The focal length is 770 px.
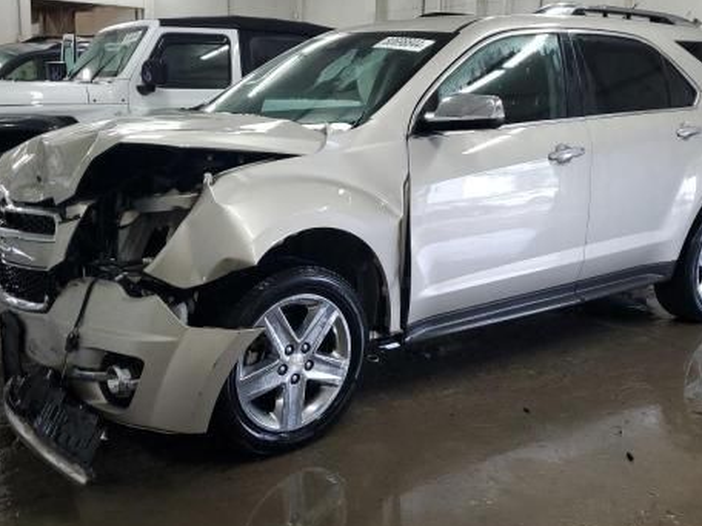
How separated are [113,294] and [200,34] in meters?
4.48

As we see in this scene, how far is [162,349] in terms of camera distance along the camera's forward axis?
2526mm

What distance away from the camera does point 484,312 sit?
138 inches

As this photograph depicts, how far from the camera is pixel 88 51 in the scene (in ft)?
23.2

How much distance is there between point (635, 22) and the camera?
4211mm

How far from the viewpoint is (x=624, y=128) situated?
386 centimetres

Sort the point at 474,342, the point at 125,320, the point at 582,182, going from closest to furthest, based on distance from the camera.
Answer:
the point at 125,320 < the point at 582,182 < the point at 474,342

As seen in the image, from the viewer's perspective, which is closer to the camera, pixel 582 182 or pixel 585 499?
pixel 585 499

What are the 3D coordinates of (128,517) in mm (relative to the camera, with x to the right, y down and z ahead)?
(-733, 839, 2559)

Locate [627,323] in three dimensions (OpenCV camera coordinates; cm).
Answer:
(171, 37, 472)

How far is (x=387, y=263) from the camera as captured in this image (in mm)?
3090

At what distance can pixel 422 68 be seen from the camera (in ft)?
10.8

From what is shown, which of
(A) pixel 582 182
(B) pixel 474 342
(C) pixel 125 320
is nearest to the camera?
(C) pixel 125 320

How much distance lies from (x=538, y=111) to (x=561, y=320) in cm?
165

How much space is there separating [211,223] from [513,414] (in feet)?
5.45

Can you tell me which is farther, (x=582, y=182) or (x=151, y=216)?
(x=582, y=182)

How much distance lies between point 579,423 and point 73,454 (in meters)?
2.06

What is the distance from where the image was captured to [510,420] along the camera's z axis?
3.35 m

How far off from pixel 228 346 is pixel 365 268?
0.80 meters

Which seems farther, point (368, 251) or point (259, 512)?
point (368, 251)

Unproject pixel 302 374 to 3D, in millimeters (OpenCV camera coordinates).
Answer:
(-182, 419, 2902)

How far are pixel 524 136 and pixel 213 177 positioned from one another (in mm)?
1505

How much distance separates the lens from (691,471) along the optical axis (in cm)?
292
